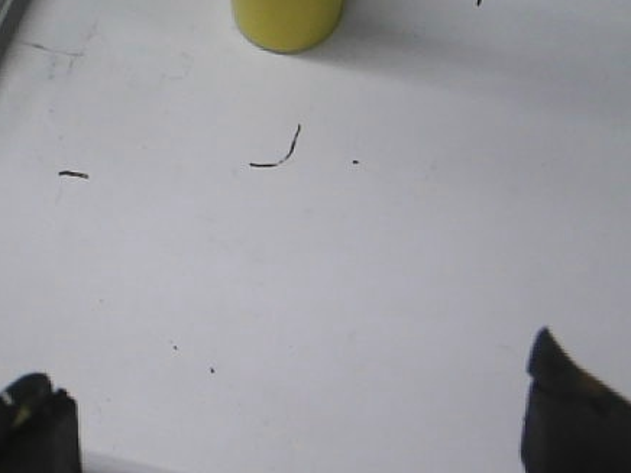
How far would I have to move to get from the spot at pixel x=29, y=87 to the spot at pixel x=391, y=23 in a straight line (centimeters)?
20.7 cm

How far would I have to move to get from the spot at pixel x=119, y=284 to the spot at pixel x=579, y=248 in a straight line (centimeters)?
23.4 cm

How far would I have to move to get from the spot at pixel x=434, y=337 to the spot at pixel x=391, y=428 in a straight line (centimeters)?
4.9 cm

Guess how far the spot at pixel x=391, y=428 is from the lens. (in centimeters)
33.5 cm

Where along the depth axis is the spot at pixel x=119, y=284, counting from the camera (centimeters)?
34.9 cm

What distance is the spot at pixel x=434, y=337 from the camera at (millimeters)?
352 mm

